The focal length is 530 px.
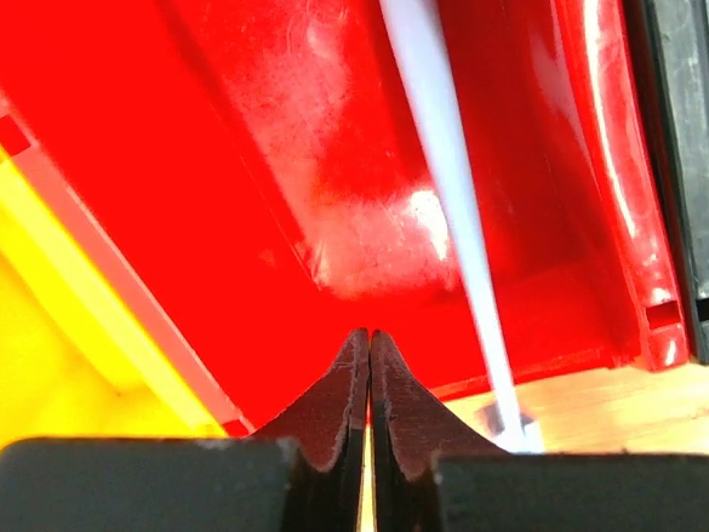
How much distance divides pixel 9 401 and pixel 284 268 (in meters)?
0.125

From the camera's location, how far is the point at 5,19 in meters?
0.109

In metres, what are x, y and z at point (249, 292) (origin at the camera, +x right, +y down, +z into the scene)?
(-0.033, 0.008, 0.166)

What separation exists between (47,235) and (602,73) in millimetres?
120

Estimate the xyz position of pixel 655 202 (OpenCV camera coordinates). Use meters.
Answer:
(0.059, -0.012, 0.100)

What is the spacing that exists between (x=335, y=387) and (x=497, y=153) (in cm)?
11.1

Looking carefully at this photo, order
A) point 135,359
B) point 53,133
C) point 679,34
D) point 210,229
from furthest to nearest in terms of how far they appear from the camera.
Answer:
point 210,229 → point 135,359 → point 53,133 → point 679,34

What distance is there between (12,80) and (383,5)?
92mm

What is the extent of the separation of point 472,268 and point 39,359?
0.608 feet

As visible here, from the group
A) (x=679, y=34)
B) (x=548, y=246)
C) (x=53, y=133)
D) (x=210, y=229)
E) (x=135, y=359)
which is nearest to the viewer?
(x=679, y=34)

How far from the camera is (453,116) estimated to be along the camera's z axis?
151mm

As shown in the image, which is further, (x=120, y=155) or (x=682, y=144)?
(x=120, y=155)

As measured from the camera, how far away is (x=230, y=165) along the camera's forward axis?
0.589 ft

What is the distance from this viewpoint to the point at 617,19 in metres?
0.085

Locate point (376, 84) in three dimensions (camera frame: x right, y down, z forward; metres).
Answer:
(0.007, -0.058, 0.169)

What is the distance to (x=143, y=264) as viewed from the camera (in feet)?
0.414

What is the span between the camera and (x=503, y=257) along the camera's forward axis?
194 millimetres

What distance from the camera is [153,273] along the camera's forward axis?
0.421 feet

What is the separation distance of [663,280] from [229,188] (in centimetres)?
12.9

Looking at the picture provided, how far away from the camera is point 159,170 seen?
143mm

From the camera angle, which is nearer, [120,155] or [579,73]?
[579,73]

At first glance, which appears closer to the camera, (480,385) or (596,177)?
(596,177)

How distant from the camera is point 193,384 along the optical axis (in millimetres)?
140
